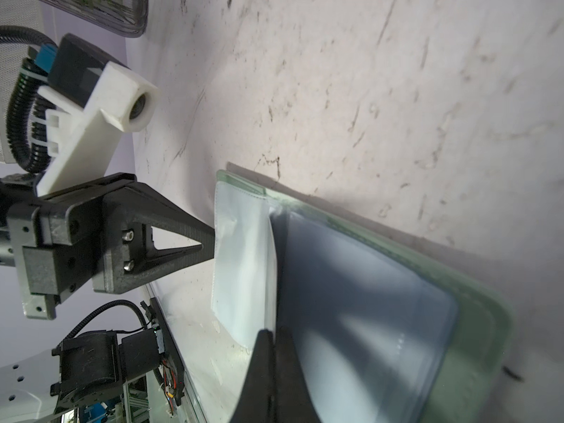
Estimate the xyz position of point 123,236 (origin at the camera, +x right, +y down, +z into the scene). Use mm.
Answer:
(-104, 15, 151)

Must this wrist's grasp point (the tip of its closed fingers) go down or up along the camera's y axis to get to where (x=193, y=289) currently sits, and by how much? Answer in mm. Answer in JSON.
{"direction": "down", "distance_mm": 33}

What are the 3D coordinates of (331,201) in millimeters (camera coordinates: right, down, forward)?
(20, -4, 100)

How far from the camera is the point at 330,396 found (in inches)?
4.18

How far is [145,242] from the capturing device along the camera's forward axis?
0.576ft

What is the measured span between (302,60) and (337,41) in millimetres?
19

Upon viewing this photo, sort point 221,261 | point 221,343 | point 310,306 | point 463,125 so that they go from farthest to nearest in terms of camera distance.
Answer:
1. point 221,343
2. point 221,261
3. point 310,306
4. point 463,125

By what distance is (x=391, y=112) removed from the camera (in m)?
0.08

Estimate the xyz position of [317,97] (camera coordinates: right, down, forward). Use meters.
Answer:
(0.015, -0.044, 0.099)

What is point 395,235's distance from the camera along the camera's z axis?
0.08 meters

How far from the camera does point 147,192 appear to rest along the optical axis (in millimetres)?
166

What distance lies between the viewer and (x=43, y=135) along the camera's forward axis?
146 mm

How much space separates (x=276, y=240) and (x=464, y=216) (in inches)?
3.22

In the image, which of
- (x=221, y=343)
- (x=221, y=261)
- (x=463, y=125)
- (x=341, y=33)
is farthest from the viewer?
(x=221, y=343)

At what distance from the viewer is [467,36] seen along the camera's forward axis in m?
0.06

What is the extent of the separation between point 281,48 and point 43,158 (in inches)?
6.68

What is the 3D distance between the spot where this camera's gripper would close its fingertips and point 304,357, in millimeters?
31

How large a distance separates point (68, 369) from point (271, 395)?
0.41m

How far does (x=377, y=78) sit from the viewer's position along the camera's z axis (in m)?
0.08

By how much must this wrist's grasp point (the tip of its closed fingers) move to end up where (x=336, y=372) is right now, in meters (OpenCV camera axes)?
(0.027, 0.015, 0.007)

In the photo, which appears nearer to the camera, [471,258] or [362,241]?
[471,258]

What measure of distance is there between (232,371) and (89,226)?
15.2cm

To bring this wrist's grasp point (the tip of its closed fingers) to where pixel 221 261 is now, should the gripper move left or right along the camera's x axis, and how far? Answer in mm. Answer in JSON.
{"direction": "left", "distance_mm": 40}

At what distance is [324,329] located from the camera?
10.6 cm

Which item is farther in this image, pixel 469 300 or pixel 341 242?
pixel 341 242

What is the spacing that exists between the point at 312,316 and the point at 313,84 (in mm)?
95
